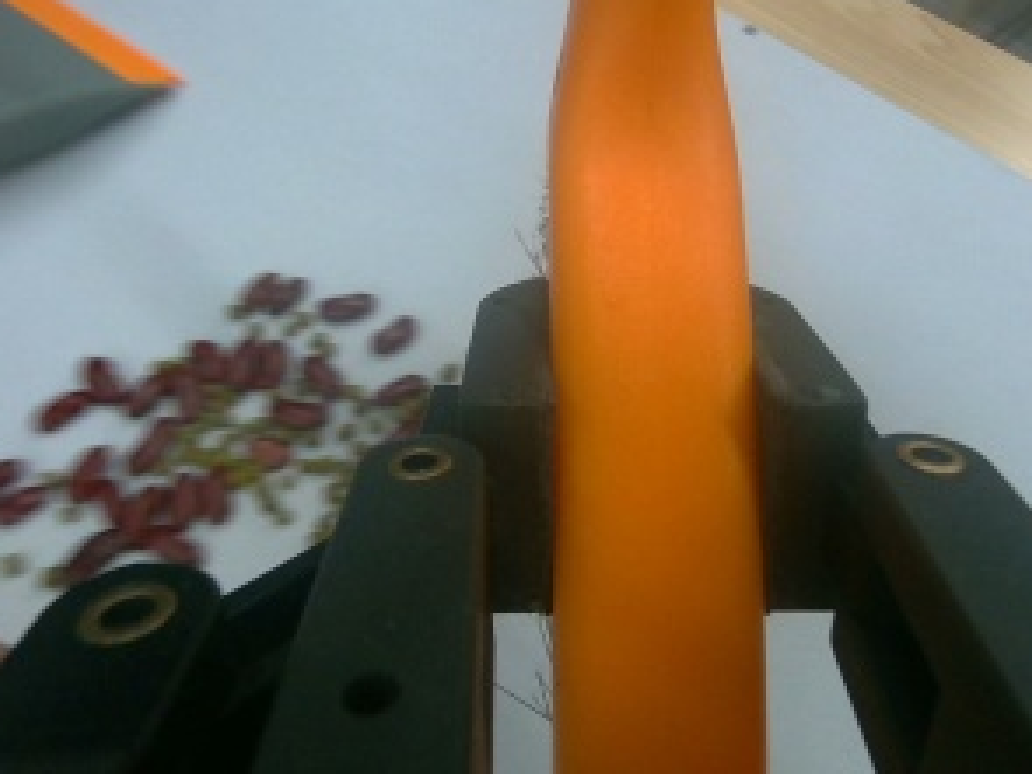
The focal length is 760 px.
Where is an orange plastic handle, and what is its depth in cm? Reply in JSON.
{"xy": [659, 562], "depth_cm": 7.4}
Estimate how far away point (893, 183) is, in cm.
28.0
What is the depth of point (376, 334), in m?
0.227
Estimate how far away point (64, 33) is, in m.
0.274
